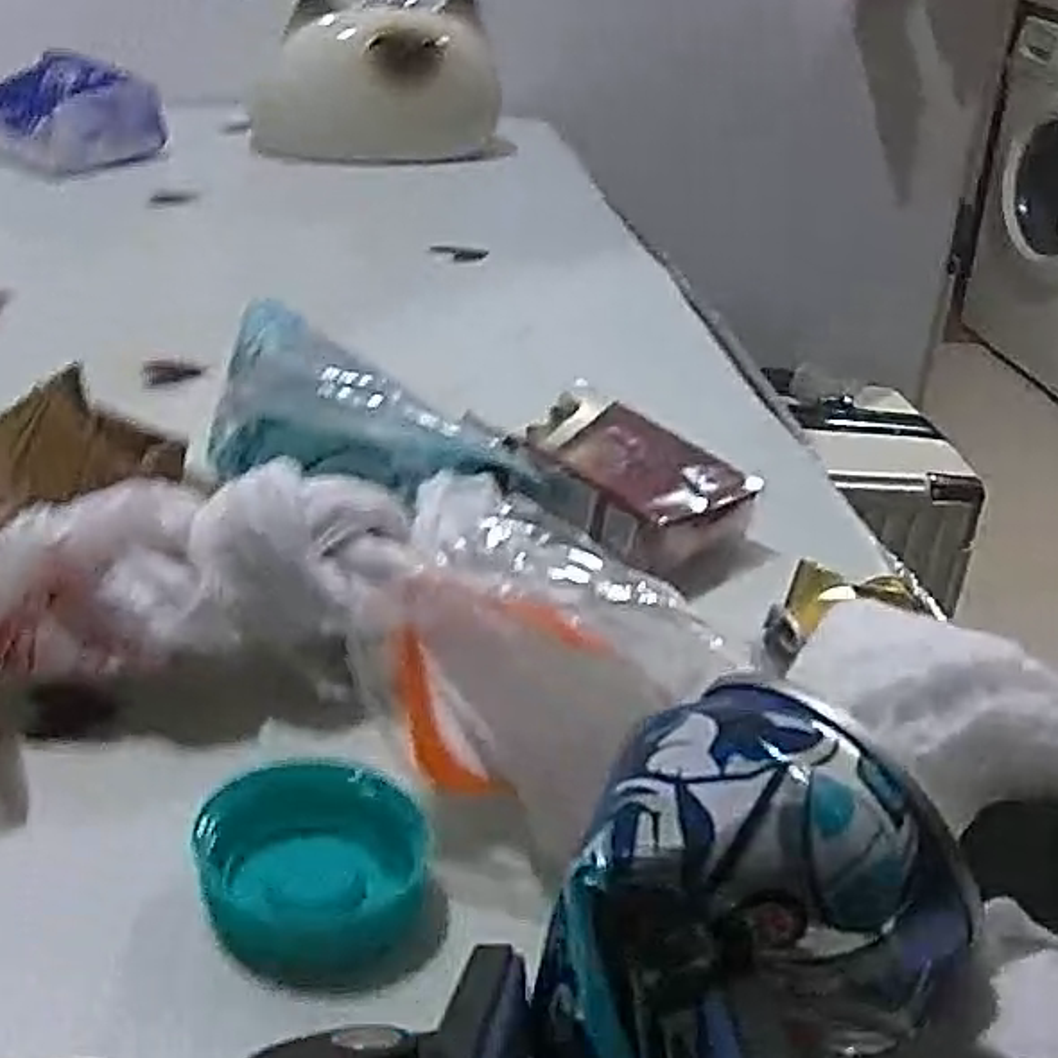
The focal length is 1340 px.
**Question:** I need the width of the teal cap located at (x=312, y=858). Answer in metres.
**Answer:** approx. 0.049 m

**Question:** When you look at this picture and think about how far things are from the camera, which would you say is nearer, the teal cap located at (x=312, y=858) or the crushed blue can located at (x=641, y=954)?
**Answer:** the crushed blue can

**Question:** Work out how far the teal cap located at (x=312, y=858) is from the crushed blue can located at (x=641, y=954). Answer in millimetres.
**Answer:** approx. 172 mm

